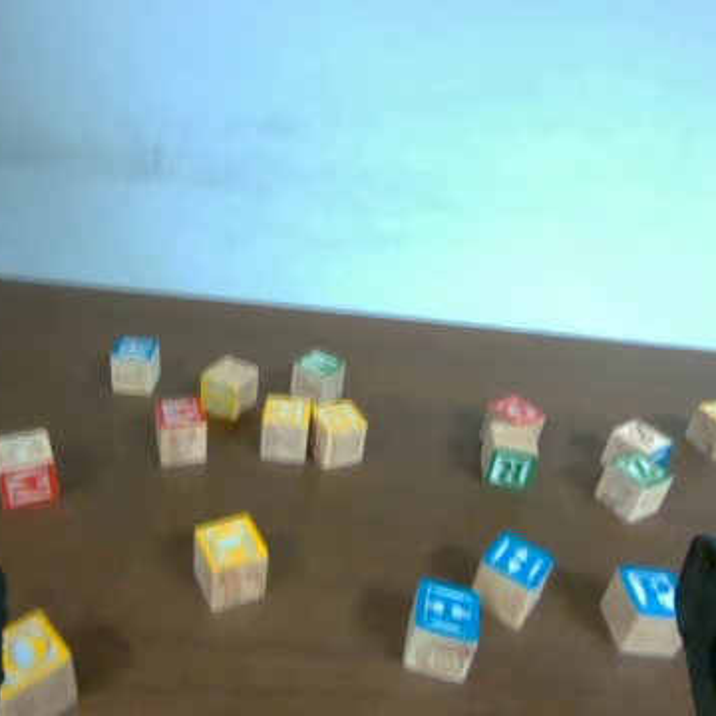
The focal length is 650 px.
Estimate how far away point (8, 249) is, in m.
0.63
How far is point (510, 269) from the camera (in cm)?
62.5
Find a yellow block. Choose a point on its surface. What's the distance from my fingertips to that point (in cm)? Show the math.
Where the fingertips would meet: pixel (314, 587), depth: about 9.5 cm
Yellow block: pixel (233, 547), depth: about 32.7 cm
Forward = object depth - fingertip depth = 32.7 - 9.5 = 23.2 cm
Right of the fingertips: about -4.3 cm
Down from the fingertips: about 6.2 cm
Distance = sqrt(forward^2 + right^2 + down^2) = sqrt(23.2^2 + (-4.3)^2 + 6.2^2) = 24.4 cm
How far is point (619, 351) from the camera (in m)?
0.64
